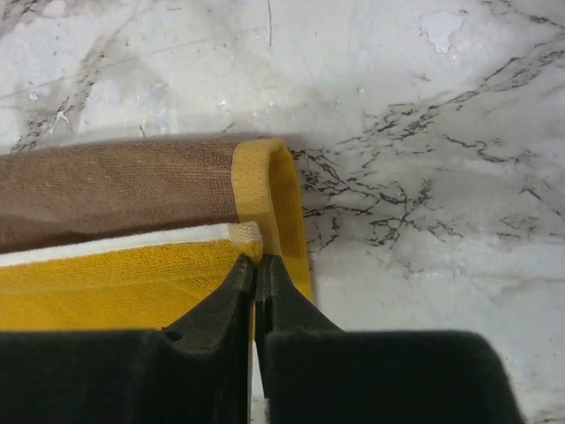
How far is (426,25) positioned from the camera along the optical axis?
5.82 inches

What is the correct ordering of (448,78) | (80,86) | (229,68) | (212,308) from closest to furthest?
(212,308), (448,78), (229,68), (80,86)

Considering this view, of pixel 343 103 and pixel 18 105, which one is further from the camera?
pixel 18 105

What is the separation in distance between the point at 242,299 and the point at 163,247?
7.9 centimetres

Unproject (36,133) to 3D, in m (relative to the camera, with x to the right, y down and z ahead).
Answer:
(-0.136, -0.043, 0.208)

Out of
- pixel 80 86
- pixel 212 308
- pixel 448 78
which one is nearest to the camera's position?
pixel 212 308

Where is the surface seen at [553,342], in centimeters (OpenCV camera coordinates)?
(12.0, 5.7, 16.8)

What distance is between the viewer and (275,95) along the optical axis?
170 millimetres

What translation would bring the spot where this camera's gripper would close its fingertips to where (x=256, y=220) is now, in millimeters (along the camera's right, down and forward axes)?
(-2, -16, 6)

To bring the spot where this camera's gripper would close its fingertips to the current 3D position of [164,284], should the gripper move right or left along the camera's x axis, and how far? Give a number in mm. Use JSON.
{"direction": "left", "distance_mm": 48}

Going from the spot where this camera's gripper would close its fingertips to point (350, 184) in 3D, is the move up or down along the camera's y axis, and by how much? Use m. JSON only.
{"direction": "up", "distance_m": 0.032}

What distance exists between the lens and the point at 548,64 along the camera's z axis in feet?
0.463

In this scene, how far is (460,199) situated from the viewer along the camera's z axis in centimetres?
16.2

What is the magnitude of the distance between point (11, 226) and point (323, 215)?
17.4 cm

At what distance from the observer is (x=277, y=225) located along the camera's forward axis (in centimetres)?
17.2

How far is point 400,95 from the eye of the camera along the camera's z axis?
0.515 feet

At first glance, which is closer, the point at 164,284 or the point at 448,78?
the point at 448,78

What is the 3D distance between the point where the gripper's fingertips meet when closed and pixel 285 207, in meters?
0.033

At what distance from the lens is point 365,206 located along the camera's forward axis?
0.566ft

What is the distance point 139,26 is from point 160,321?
0.145 metres

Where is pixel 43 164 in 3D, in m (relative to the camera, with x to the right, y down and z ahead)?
(-0.123, -0.024, 0.194)

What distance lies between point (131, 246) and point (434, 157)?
13.6cm

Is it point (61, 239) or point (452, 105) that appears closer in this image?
point (452, 105)

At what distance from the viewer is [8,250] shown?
219mm

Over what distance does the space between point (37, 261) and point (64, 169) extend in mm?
49

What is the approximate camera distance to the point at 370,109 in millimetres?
161

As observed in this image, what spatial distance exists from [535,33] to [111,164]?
0.184 meters
